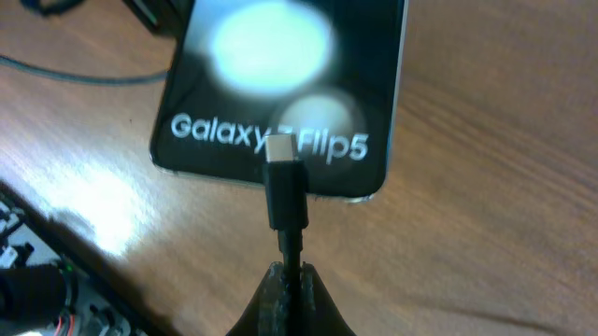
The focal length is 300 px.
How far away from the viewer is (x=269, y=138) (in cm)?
8.4

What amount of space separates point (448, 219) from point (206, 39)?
273mm

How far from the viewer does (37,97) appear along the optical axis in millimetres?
414

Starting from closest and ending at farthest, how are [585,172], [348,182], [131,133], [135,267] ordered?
1. [348,182]
2. [585,172]
3. [135,267]
4. [131,133]

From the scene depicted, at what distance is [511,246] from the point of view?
27.3 cm

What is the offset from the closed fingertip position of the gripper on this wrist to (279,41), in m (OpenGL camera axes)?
(-0.005, 0.075, -0.001)

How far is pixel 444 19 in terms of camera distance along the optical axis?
33.1 centimetres

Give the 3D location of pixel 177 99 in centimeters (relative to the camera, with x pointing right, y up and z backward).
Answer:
(-3.7, 2.1, -9.5)

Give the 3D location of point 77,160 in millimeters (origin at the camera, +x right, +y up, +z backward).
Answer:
(-278, 9, -381)

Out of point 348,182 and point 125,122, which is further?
point 125,122

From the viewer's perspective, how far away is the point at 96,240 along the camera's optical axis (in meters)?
0.353

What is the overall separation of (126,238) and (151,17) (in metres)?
0.283

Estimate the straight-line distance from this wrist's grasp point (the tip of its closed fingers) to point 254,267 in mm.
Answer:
232

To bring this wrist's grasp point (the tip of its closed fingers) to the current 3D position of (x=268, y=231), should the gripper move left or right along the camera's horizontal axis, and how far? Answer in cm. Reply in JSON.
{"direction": "left", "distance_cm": 2.9}

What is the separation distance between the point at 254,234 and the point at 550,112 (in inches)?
12.49

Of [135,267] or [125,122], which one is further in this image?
[125,122]

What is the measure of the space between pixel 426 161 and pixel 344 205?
93 mm

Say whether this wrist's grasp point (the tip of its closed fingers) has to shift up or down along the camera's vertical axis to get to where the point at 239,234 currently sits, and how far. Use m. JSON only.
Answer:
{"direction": "down", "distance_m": 0.037}

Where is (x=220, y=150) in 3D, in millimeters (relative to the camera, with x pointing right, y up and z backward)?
(-22, 5, -90)

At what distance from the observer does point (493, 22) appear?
1.050 ft

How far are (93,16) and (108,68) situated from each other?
9.4cm

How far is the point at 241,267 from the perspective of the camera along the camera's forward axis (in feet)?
1.034

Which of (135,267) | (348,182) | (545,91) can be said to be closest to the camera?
(348,182)

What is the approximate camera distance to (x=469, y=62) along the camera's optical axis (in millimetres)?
316

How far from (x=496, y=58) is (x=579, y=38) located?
78 mm

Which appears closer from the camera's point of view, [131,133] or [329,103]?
[329,103]

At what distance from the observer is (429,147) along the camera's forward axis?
1.000 feet
